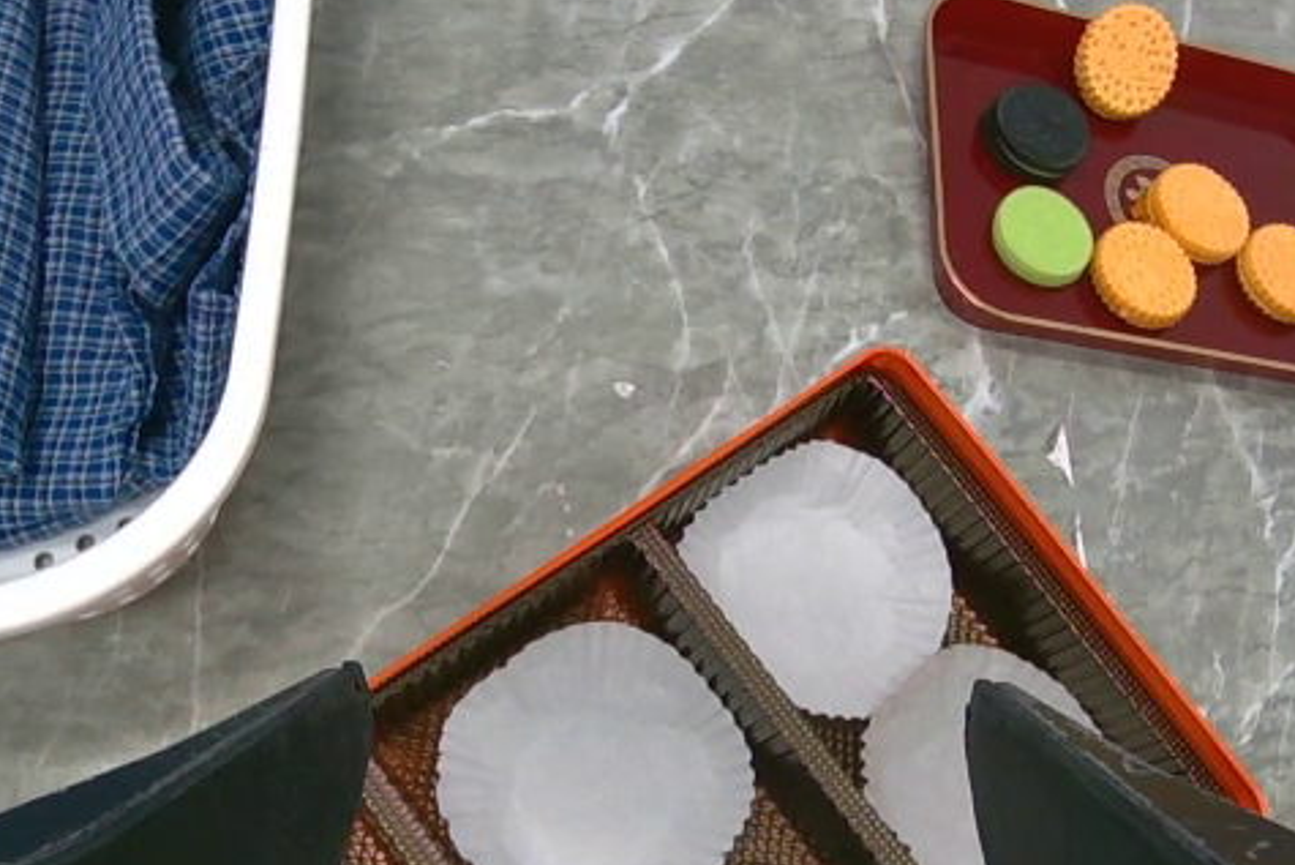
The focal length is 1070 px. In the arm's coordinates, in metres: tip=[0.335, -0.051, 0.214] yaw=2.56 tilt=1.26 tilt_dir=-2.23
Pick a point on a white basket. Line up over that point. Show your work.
White basket: at (91, 568)
Where the gripper would land: (527, 850)
Gap right in the picture ≈ -0.110 m
Gap up in the picture ≈ 0.049 m
Picture right, in the arm's axes = (cos(yaw), sin(yaw)) = (cos(2.56), sin(2.56)) = (-0.836, 0.549)
Picture up, in the arm's axes = (-sin(yaw), cos(yaw)) = (-0.549, -0.836)
Move = gap right · picture right + gap up · picture up = -0.110 · (-0.836, 0.549) + 0.049 · (-0.549, -0.836) = (0.065, -0.101) m
Goal = tip + move = (0.335, -0.051) + (0.065, -0.101) = (0.400, -0.152) m
Length of the move = √(0.065² + (-0.101)²) = 0.120 m
Lined up to begin with (within 0.02 m)? 0.120 ≥ 0.02, so no
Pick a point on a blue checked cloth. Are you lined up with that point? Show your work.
Blue checked cloth: at (53, 69)
Where the gripper would land: (527, 850)
Gap right in the picture ≈ -0.171 m
Gap up in the picture ≈ 0.230 m
Picture right, in the arm's axes = (cos(yaw), sin(yaw)) = (cos(2.56), sin(2.56)) = (-0.836, 0.549)
Picture up, in the arm's axes = (-sin(yaw), cos(yaw)) = (-0.549, -0.836)
Move = gap right · picture right + gap up · picture up = -0.171 · (-0.836, 0.549) + 0.230 · (-0.549, -0.836) = (0.017, -0.286) m
Goal = tip + move = (0.335, -0.051) + (0.017, -0.286) = (0.352, -0.337) m
Length of the move = √(0.017² + (-0.286)²) = 0.287 m
Lined up (within 0.02 m)? 0.287 ≥ 0.02, so no
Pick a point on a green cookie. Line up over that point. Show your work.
Green cookie: at (1042, 233)
Where the gripper would land: (527, 850)
Gap right in the picture ≈ 0.192 m
Gap up in the picture ≈ 0.258 m
Picture right, in the arm's axes = (cos(yaw), sin(yaw)) = (cos(2.56), sin(2.56)) = (-0.836, 0.549)
Picture up, in the arm's axes = (-sin(yaw), cos(yaw)) = (-0.549, -0.836)
Move = gap right · picture right + gap up · picture up = 0.192 · (-0.836, 0.549) + 0.258 · (-0.549, -0.836) = (-0.302, -0.110) m
Goal = tip + move = (0.335, -0.051) + (-0.302, -0.110) = (0.033, -0.161) m
Length of the move = √((-0.302)² + (-0.110)²) = 0.321 m
Lined up to begin with (within 0.02 m)? 0.321 ≥ 0.02, so no
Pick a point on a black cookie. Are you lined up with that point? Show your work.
Black cookie: at (1034, 129)
Where the gripper would land: (527, 850)
Gap right in the picture ≈ 0.191 m
Gap up in the picture ≈ 0.310 m
Picture right, in the arm's axes = (cos(yaw), sin(yaw)) = (cos(2.56), sin(2.56)) = (-0.836, 0.549)
Picture up, in the arm's axes = (-sin(yaw), cos(yaw)) = (-0.549, -0.836)
Move = gap right · picture right + gap up · picture up = 0.191 · (-0.836, 0.549) + 0.310 · (-0.549, -0.836) = (-0.330, -0.154) m
Goal = tip + move = (0.335, -0.051) + (-0.330, -0.154) = (0.005, -0.205) m
Length of the move = √((-0.330)² + (-0.154)²) = 0.364 m
Lined up (within 0.02 m)? 0.364 ≥ 0.02, so no
